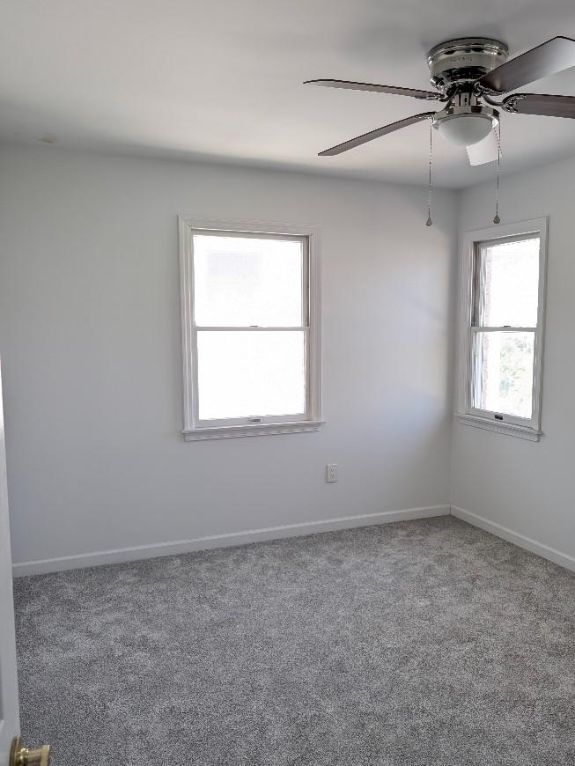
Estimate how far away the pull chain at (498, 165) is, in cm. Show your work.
Edge pixels: (500, 118), (497, 225)
True size ≈ 38.9 cm
Size in the image = √((500 − 497)² + (225 − 118)²) = 107 px
Focal length ≈ 630 px
Depth = focal length × true size ÷ size in the image = 630 × 38.9 ÷ 107 = 229.0 cm
